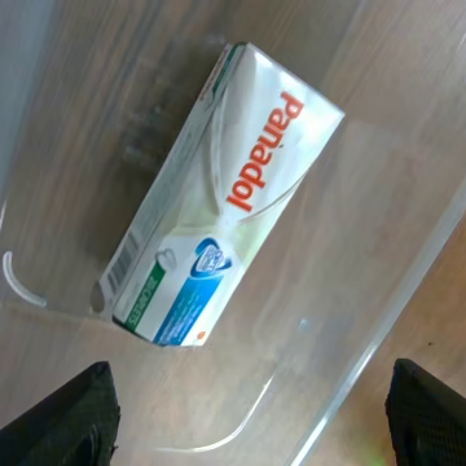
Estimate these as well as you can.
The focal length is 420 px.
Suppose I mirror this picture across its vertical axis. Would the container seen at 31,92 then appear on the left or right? right
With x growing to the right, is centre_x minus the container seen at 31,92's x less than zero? no
